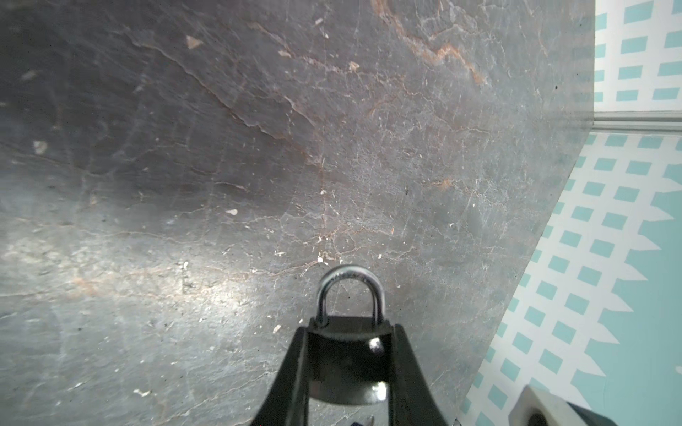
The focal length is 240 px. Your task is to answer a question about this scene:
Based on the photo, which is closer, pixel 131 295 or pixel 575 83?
pixel 131 295

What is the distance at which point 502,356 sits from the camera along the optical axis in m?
0.527

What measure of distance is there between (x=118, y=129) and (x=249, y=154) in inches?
2.08

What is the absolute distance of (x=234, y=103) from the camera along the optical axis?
0.395 ft

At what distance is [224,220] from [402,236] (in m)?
0.159

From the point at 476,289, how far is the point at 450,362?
0.125 m

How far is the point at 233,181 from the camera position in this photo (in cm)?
13.0

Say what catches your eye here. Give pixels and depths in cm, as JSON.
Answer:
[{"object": "padlock", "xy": [349, 362], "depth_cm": 7.8}]

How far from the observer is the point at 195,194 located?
0.121 metres

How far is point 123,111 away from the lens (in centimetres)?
9.8

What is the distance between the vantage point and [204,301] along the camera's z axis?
137 mm

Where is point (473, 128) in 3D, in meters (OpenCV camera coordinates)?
(0.137, -0.077, 0.254)

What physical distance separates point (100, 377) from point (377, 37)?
0.236m

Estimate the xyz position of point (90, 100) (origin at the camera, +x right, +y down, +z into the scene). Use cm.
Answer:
(-9.9, -3.8, 9.2)

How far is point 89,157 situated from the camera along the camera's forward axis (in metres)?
0.096

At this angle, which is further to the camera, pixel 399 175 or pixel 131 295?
pixel 399 175

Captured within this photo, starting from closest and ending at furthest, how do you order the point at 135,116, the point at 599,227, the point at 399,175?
the point at 135,116 → the point at 399,175 → the point at 599,227

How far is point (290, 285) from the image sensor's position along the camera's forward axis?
0.169 meters
